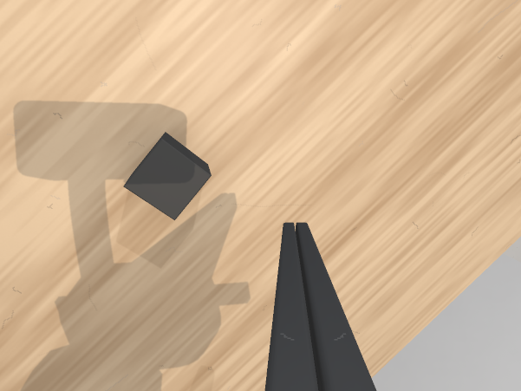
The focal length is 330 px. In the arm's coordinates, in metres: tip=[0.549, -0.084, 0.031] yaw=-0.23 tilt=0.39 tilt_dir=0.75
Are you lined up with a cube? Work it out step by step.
Cube: at (169, 177)
Going straight down, the gripper lands at: (250, 174)
Error right in the picture ~ -0.042 m
Error up in the picture ~ 0.008 m
Picture right, in the arm's axes = (cos(yaw), sin(yaw)) = (cos(-0.23), sin(-0.23)) = (0.974, -0.228)
Picture up, in the arm's axes = (-sin(yaw), cos(yaw)) = (0.228, 0.974)
Move = error right * picture right + error up * picture up = -0.042 * (0.974, -0.228) + 0.008 * (0.228, 0.974) = (-0.039, 0.017) m
Goal = tip + move = (0.549, -0.084) + (-0.039, 0.017) = (0.510, -0.067) m
Length of the move = sqrt((-0.039)**2 + 0.017**2) = 0.043 m
Lined up (within 0.02 m)? 0.043 >= 0.02, so no
